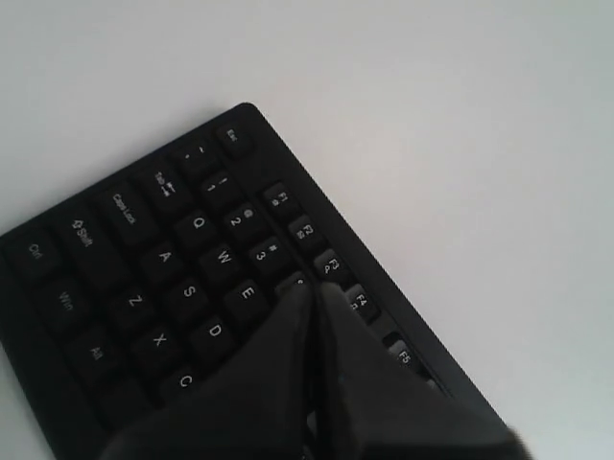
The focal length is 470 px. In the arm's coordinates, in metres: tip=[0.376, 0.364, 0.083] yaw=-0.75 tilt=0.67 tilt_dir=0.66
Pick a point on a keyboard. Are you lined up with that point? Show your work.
Keyboard: at (139, 283)
Where the gripper would land if lowered vertically: (278, 350)
Gap right in the image ≈ -0.059 m
Gap up in the image ≈ 0.026 m
Image right, in the arm's axes = (cos(yaw), sin(yaw)) = (cos(-0.75), sin(-0.75)) = (0.732, -0.682)
Image up, in the arm's axes = (-sin(yaw), cos(yaw)) = (0.682, 0.732)
Move = gap right × image right + gap up × image up = -0.059 × (0.732, -0.682) + 0.026 × (0.682, 0.732) = (-0.025, 0.059) m
Target = tip + move = (0.376, 0.364) + (-0.025, 0.059) = (0.351, 0.423) m
Length of the move = √((-0.025)² + 0.059²) = 0.064 m
Lined up (within 0.02 m)? 0.064 ≥ 0.02, so no
